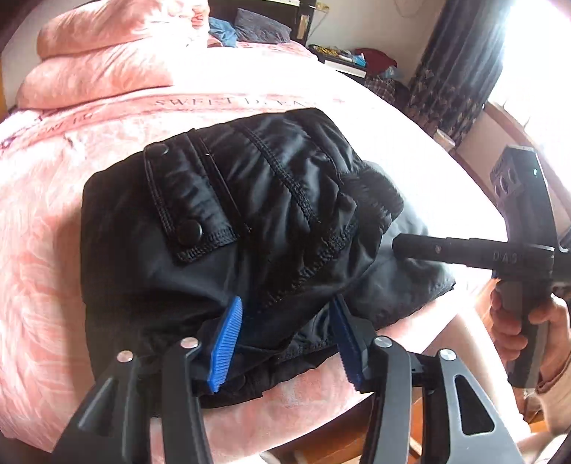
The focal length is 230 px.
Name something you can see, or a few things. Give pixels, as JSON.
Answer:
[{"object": "pink bedspread", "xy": [46, 247]}, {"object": "folded pink quilt", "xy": [112, 51]}, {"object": "dark curtain", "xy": [463, 63]}]

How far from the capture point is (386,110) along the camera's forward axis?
0.750 m

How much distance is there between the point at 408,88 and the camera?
73.92 inches

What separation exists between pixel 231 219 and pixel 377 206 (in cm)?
11.1

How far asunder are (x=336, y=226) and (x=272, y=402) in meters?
0.160

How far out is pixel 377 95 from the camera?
1.817m

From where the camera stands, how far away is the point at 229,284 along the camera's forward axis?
5.68 inches

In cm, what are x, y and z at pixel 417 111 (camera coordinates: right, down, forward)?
(142.6, -132.3, 188.6)

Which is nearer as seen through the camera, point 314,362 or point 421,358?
point 421,358

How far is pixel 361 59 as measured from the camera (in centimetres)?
145.6

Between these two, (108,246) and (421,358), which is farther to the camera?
(108,246)

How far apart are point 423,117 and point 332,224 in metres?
2.527

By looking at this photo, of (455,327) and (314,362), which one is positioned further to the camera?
(455,327)

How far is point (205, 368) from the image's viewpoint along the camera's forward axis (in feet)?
0.203

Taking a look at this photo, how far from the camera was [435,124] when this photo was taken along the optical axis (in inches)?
68.22

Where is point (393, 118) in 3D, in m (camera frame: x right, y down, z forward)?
(0.402, -0.426, 0.699)

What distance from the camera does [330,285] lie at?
0.499 ft

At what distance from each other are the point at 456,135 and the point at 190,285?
7.966 ft
